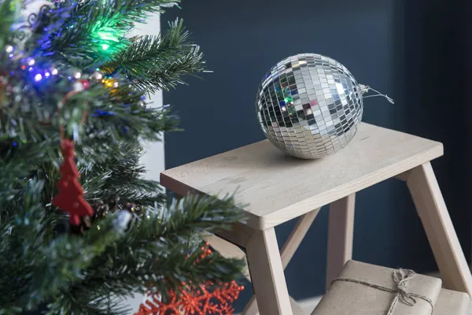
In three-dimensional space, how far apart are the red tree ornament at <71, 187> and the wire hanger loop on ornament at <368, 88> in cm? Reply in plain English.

They're about 52.1 cm apart.

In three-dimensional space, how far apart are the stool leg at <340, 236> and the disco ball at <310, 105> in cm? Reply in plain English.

They're about 43.1 cm apart.

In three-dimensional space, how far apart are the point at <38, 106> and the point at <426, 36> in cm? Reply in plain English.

They're about 109.8 cm apart.

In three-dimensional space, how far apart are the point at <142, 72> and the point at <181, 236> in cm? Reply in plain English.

They're about 23.5 cm apart.

